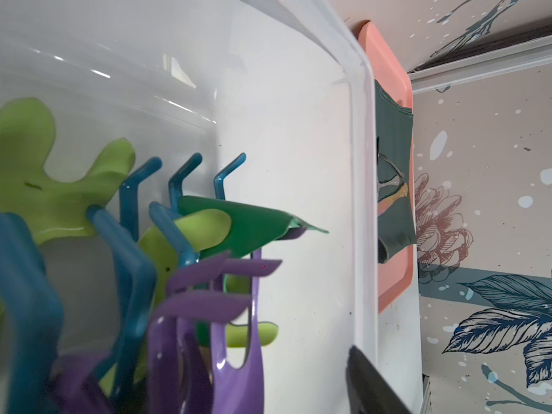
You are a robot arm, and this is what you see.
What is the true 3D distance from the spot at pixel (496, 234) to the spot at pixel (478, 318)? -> ~202mm.
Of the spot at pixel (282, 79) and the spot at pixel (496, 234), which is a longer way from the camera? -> The spot at pixel (496, 234).
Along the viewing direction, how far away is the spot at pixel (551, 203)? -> ~589mm.
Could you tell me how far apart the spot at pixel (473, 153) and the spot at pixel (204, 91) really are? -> ~681mm.
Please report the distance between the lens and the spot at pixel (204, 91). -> ~175mm.
